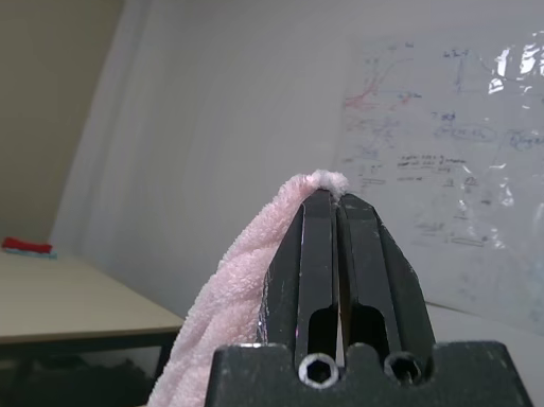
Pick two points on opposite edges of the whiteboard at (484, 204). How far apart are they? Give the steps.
Physical size ≈ 92.9 cm
Edge pixels: (484, 25), (484, 315)
Size in pixels = 315 - 25 = 290 px
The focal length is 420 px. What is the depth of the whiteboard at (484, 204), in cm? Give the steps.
Depth = focal length · physical size / size in pixels = 420 · 92.9 / 290 = 134.5 cm
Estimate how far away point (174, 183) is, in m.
2.25
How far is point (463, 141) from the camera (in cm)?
134.6
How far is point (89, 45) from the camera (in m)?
2.46
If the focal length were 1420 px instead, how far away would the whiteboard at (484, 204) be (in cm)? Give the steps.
Depth = focal length · physical size / size in pixels = 1420 · 92.9 / 290 = 454.9 cm
